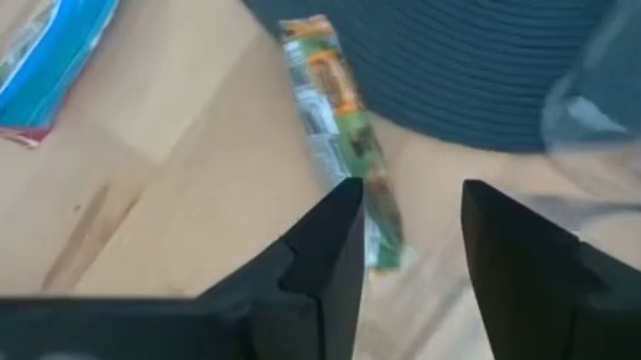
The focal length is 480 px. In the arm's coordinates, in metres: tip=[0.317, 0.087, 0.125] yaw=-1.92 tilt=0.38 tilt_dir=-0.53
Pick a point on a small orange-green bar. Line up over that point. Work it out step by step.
Small orange-green bar: pixel (337, 132)
Spot straight below the gripper: (374, 174)
Gap right in the image ~ -0.018 m
Gap up in the image ~ 0.019 m
Image right, in the arm's axes = (cos(yaw), sin(yaw)) = (cos(-1.92), sin(-1.92)) = (-0.342, -0.940)
Image up, in the arm's axes = (-sin(yaw), cos(yaw)) = (0.940, -0.342)
Move = gap right * image right + gap up * image up = -0.018 * (-0.342, -0.940) + 0.019 * (0.940, -0.342) = (0.024, 0.010) m
Goal = tip + move = (0.317, 0.087) + (0.024, 0.010) = (0.341, 0.097) m
Length of the move = sqrt(0.024**2 + 0.010**2) = 0.026 m
Lined up before moving (within 0.02 m)? 0.026 >= 0.02, so no
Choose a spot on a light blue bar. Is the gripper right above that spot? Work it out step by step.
Light blue bar: pixel (60, 16)
Spot straight below the gripper: (374, 174)
Gap right in the image ~ -0.136 m
Gap up in the image ~ 0.069 m
Image right, in the arm's axes = (cos(yaw), sin(yaw)) = (cos(-1.92), sin(-1.92)) = (-0.342, -0.940)
Image up, in the arm's axes = (-sin(yaw), cos(yaw)) = (0.940, -0.342)
Move = gap right * image right + gap up * image up = -0.136 * (-0.342, -0.940) + 0.069 * (0.940, -0.342) = (0.111, 0.104) m
Goal = tip + move = (0.317, 0.087) + (0.111, 0.104) = (0.428, 0.191) m
Length of the move = sqrt(0.111**2 + 0.104**2) = 0.152 m
Lined up (within 0.02 m)? 0.152 >= 0.02, so no
